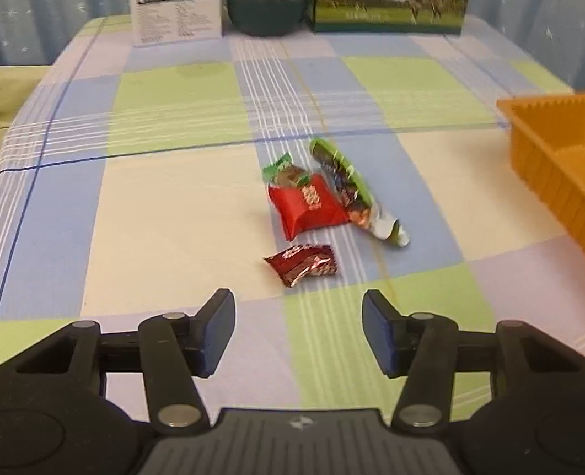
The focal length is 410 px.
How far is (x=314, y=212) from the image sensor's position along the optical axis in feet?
1.018

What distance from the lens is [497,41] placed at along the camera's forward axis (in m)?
0.637

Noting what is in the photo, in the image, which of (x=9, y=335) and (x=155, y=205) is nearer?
(x=9, y=335)

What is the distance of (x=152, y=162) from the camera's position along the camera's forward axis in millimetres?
368

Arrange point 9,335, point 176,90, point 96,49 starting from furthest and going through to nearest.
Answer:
1. point 96,49
2. point 176,90
3. point 9,335

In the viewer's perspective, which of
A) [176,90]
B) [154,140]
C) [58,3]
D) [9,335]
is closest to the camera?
[9,335]

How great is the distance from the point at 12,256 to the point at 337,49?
490 mm

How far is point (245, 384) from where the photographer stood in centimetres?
24.3

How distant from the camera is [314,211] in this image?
0.309 meters

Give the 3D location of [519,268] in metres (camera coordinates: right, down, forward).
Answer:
(0.189, 0.030, 0.308)

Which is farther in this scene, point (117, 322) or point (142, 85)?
point (142, 85)

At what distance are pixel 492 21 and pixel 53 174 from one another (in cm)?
91.0

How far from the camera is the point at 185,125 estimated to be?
405mm

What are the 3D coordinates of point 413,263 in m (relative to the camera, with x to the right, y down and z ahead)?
(0.093, 0.021, 0.309)

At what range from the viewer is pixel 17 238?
30.0cm

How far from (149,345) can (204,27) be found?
22.37 inches

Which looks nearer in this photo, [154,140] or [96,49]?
[154,140]

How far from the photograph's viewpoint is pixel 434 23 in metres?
0.600

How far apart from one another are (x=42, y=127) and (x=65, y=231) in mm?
175

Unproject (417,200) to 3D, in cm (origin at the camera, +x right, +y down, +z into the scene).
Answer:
(11.1, -3.2, 35.4)

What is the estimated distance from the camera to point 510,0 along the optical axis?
71.3cm

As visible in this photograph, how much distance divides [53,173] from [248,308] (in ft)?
0.794

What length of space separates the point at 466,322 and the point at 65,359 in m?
0.264
